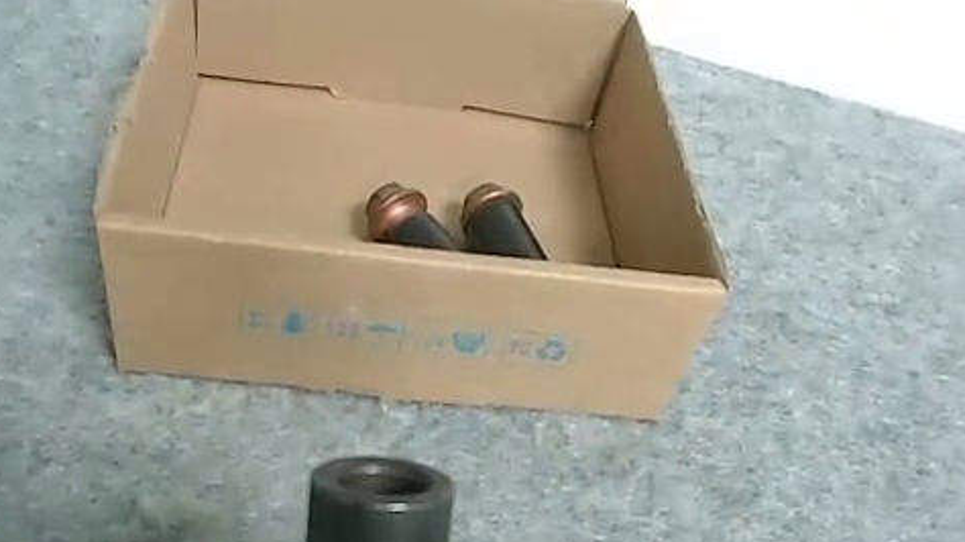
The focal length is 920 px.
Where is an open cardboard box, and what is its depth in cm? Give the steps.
Pixel: (395, 337)
Opposite edges: (110, 143), (699, 205)
Span in the image = sqrt((699 - 110)^2 + (205 - 143)^2) = 592 px
Real span: about 15.4 cm
Depth = focal length * real span / span in the image = 920 * 15.4 / 592 = 23.9 cm
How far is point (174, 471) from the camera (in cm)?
22.3
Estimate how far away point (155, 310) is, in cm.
22.3
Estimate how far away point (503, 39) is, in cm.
32.3
